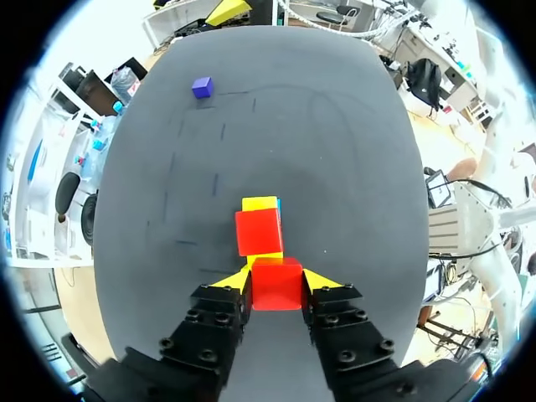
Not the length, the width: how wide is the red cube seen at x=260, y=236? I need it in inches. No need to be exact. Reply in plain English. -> The red cube seen at x=260, y=236 is roughly 1in across.
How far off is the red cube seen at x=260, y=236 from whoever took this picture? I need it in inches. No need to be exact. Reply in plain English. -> Looking through the camera, the red cube seen at x=260, y=236 is about 5in away.
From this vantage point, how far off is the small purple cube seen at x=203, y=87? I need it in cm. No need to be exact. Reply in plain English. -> From where the picture was taken, the small purple cube seen at x=203, y=87 is about 25cm away.
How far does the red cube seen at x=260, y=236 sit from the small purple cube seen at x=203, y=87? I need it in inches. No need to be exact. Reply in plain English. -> Measured in 3D, the distance from the small purple cube seen at x=203, y=87 to the red cube seen at x=260, y=236 is 11in.
